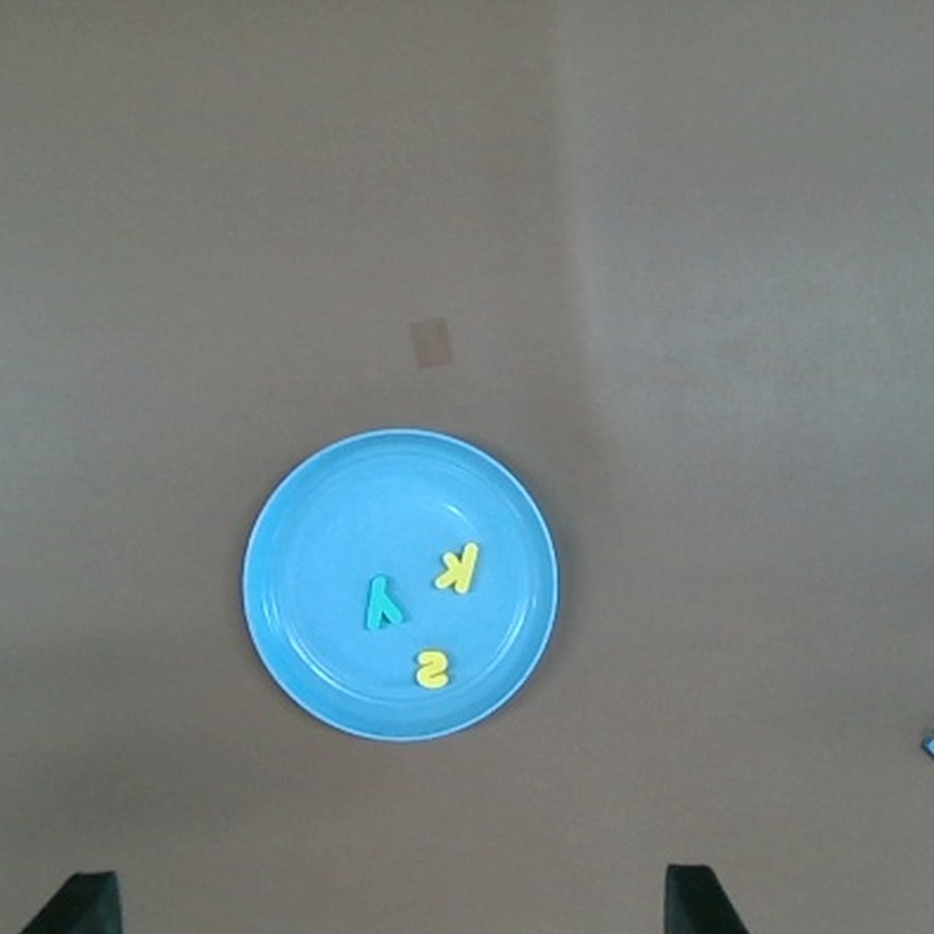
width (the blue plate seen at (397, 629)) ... 7.7 inches
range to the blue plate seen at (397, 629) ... 23.7 inches
